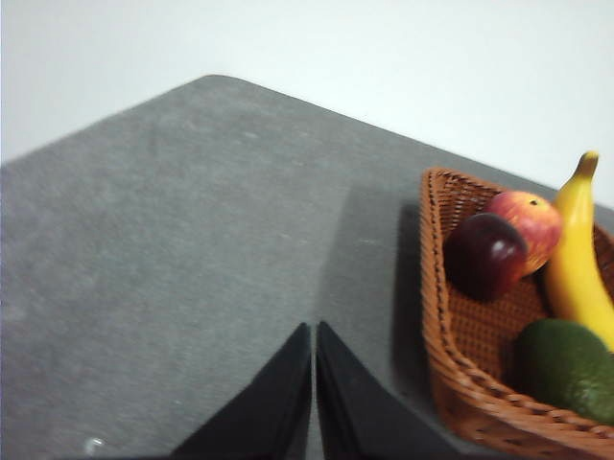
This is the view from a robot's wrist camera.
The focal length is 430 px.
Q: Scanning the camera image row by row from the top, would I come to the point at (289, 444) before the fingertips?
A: No
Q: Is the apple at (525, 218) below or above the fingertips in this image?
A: Above
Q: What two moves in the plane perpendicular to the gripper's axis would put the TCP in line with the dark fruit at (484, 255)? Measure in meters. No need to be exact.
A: Right by 0.13 m; down by 0.06 m
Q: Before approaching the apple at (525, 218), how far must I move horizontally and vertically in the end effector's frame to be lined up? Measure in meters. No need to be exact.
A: Right by 0.18 m; down by 0.05 m
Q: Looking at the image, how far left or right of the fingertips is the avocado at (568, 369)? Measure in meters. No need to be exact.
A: Right by 0.14 m
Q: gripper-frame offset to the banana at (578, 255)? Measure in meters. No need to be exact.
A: Right by 0.23 m; down by 0.08 m; forward by 0.24 m
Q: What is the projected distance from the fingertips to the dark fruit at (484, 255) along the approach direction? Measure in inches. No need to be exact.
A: ~8 in
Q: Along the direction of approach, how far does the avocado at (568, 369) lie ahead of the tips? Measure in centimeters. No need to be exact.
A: ~10 cm
